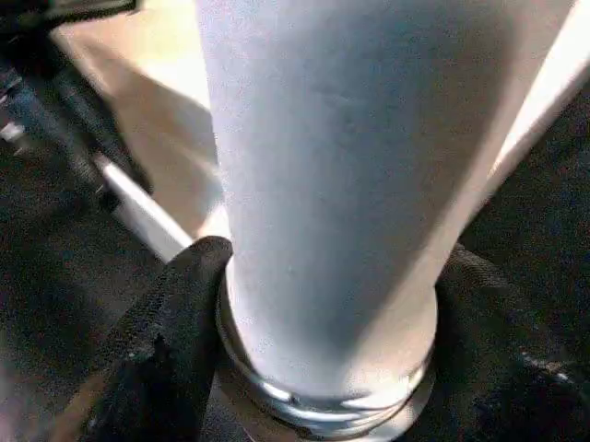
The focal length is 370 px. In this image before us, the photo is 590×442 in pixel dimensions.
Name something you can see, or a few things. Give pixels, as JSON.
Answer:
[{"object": "ringed collar", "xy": [323, 405]}]

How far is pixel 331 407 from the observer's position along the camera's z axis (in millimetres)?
76
